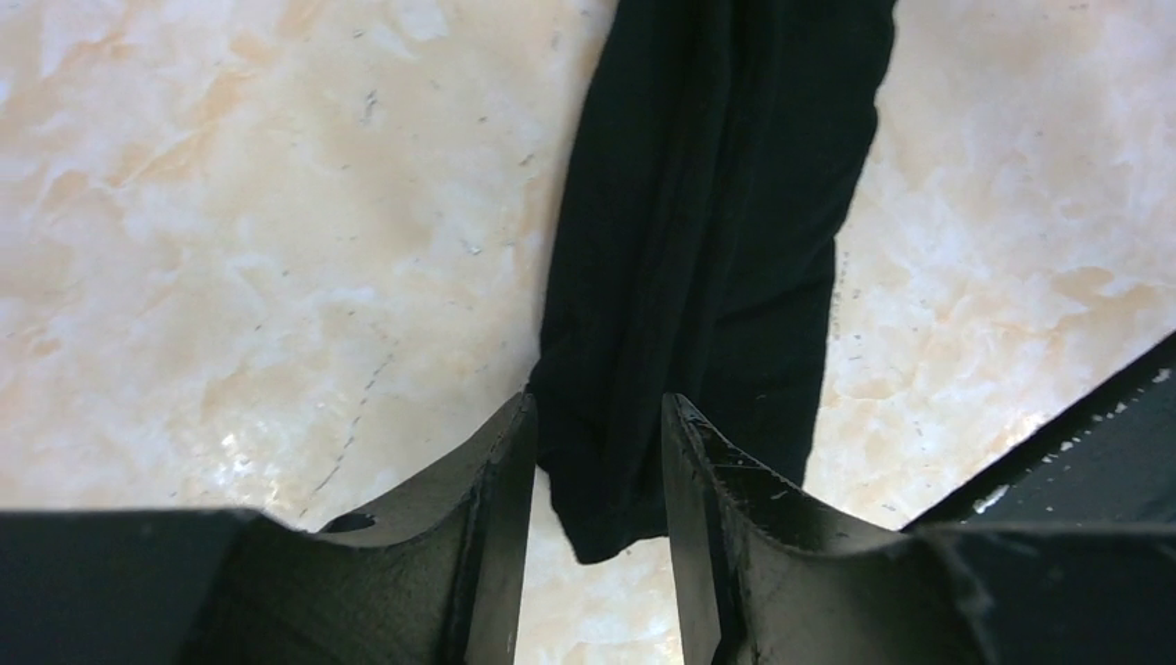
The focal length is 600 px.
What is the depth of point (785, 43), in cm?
19.3
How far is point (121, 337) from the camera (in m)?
0.174
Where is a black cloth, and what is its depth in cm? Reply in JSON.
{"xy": [728, 118], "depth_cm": 18.9}
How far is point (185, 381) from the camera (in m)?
0.178
